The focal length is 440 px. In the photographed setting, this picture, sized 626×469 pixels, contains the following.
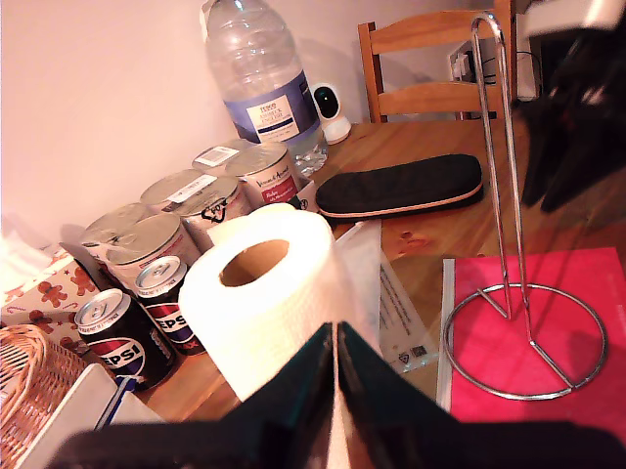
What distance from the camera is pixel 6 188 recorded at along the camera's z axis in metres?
0.60

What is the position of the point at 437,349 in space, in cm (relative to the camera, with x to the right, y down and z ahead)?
(11.5, 10.7, 43.4)

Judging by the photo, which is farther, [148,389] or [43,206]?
[43,206]

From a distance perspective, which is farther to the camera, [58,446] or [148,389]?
[148,389]

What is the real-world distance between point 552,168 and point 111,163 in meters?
0.61

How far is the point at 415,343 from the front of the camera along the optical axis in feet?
1.47

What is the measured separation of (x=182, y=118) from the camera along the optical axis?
764 mm

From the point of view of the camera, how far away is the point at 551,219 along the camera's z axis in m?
0.53

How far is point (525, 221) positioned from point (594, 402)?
251 millimetres

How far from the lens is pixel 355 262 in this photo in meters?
0.58

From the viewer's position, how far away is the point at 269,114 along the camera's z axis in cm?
75.7

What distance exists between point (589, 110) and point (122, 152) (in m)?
0.64

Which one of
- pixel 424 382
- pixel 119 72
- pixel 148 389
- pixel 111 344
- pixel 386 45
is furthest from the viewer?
pixel 386 45

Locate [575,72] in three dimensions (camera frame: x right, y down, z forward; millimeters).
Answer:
(196, -128, 340)

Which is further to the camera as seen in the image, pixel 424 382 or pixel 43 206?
pixel 43 206

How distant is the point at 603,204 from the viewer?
0.52 metres

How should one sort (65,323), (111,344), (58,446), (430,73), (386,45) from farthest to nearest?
(430,73) → (386,45) → (65,323) → (111,344) → (58,446)

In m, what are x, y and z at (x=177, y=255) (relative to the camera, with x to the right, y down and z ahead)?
(-0.180, 0.020, 0.560)

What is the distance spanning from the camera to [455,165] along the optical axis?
616 millimetres

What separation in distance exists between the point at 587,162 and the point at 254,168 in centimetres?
42.9

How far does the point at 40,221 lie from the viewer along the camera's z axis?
63.7 cm

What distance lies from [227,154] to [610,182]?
1.789ft

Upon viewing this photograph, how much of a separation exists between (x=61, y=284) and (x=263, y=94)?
0.42 metres
